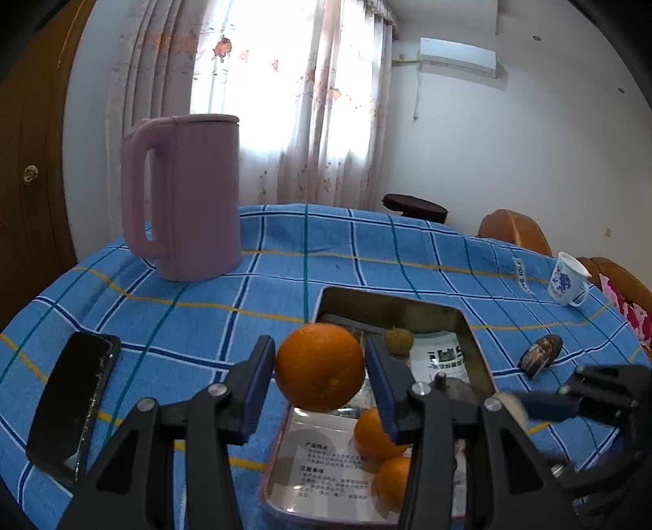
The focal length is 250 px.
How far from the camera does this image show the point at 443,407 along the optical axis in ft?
0.212

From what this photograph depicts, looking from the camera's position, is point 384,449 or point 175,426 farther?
point 384,449

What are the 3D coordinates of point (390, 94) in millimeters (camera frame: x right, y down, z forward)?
(755, -1935, 2008)

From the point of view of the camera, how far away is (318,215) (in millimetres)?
423

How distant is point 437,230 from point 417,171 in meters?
2.227

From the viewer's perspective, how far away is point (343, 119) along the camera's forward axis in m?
1.606

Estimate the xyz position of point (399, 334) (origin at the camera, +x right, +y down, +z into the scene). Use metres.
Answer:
(0.076, 0.052, 0.221)

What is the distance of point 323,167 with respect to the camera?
5.140ft

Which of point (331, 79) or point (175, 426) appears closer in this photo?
point (175, 426)

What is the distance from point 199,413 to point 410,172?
269.4 centimetres

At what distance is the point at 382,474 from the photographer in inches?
4.32

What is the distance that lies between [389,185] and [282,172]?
1534 mm

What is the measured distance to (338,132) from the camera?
5.248ft

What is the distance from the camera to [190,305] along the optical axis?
253mm

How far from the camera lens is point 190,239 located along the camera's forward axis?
0.277 m

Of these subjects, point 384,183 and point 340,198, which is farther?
point 384,183

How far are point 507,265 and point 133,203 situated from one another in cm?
63.1

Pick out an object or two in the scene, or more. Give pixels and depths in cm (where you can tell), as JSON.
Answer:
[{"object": "white mug", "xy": [569, 279]}, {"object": "small brown fruit", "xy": [399, 341], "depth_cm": 21.8}, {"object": "black phone", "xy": [71, 404]}, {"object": "rectangular metal tray", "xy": [326, 302]}, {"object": "pink kettle", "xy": [183, 196], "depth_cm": 25.1}]
